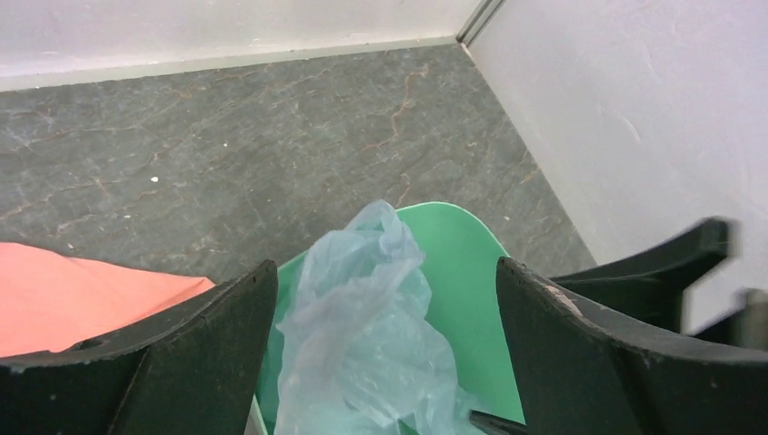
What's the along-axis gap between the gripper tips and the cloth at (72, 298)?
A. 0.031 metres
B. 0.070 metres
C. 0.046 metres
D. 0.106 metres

D

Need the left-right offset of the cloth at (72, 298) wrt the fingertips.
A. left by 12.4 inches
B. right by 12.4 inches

A

